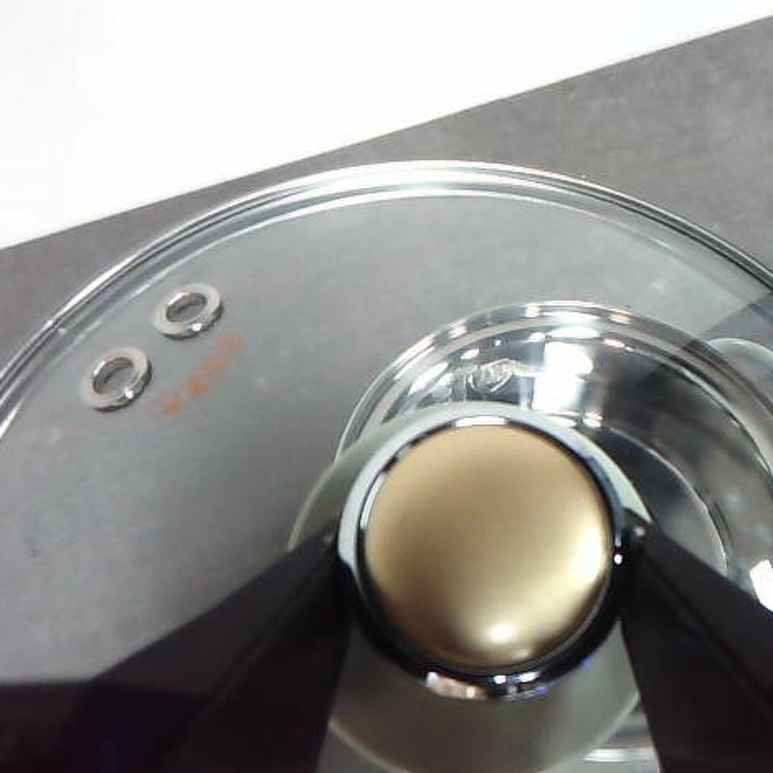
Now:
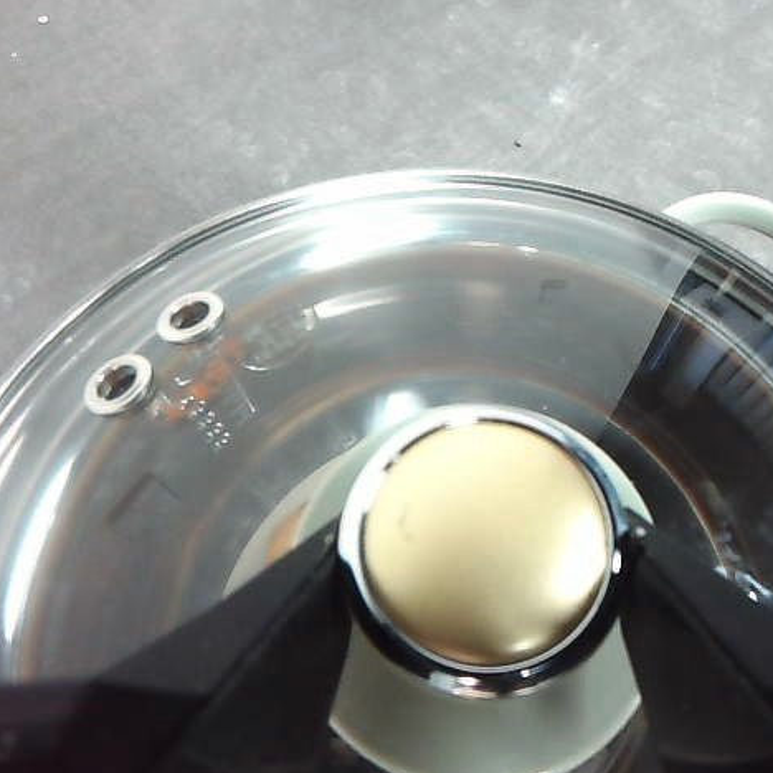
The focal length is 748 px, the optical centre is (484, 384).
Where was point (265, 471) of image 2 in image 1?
hidden
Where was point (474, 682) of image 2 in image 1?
moved
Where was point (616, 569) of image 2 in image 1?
moved
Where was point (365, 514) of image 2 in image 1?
moved
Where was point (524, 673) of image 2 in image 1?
moved
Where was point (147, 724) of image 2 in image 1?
on the gripper
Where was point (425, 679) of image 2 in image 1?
moved
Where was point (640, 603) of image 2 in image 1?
on the gripper
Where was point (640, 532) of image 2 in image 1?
on the gripper
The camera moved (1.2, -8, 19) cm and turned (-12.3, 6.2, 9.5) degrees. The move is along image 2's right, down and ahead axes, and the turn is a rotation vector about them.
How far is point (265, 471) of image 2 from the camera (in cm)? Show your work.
Match in image 1: hidden, so can't triangulate
Depth ≈ 20.2 cm
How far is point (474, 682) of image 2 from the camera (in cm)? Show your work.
Match in image 1: it moved, so can't triangulate
Depth ≈ 10.3 cm
